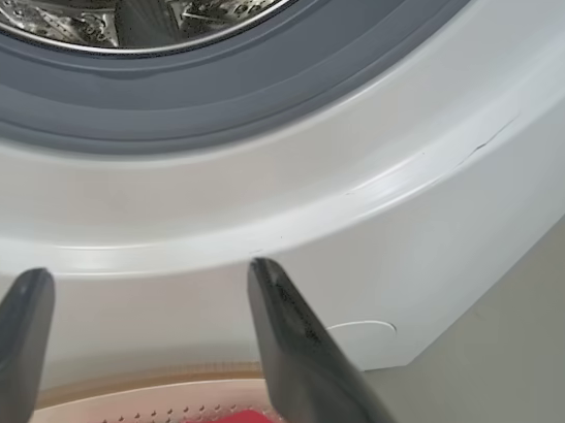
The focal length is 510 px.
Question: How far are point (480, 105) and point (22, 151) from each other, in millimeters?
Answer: approx. 220 mm

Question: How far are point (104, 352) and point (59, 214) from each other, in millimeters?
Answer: approx. 121 mm

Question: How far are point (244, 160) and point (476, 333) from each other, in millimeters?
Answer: approx. 398 mm

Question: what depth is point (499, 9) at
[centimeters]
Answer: approx. 23.4 cm

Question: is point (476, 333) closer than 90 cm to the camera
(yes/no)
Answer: yes

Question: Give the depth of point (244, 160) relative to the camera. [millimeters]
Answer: approx. 259 mm

